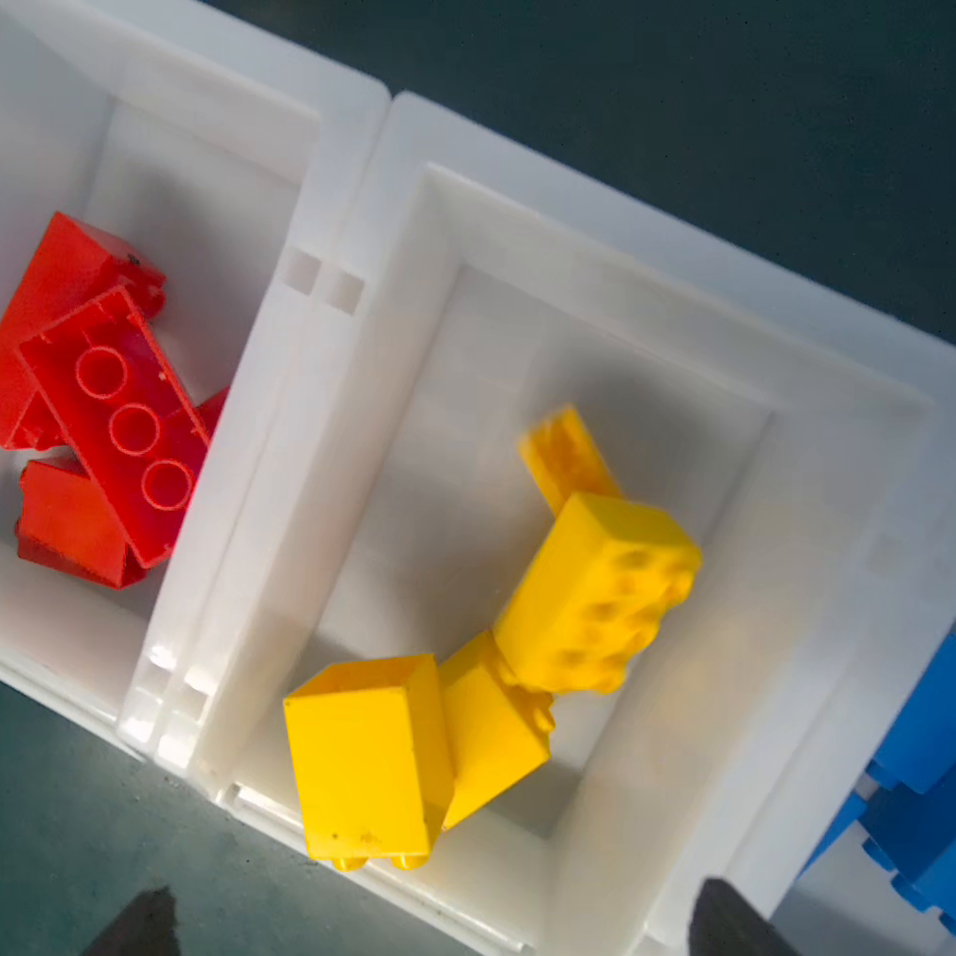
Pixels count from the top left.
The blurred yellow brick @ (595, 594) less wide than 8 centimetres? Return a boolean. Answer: True
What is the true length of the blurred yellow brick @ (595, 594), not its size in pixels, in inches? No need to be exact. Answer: 2 inches
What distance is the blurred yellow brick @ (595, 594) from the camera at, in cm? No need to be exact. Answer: 16 centimetres
